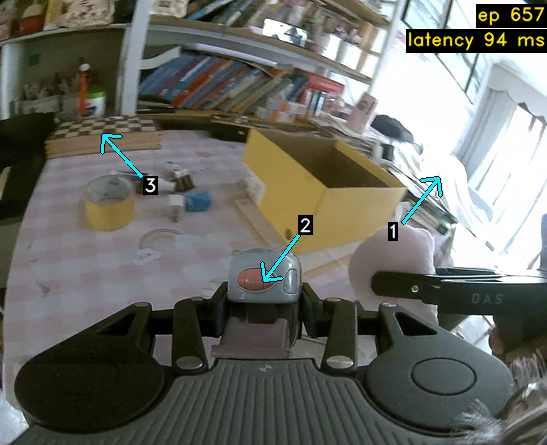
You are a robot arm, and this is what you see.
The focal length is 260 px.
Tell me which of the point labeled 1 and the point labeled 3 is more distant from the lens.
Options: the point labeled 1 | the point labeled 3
the point labeled 1
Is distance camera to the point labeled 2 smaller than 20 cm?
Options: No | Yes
Yes
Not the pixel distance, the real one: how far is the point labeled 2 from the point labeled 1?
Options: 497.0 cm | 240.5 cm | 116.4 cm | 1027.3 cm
240.5 cm
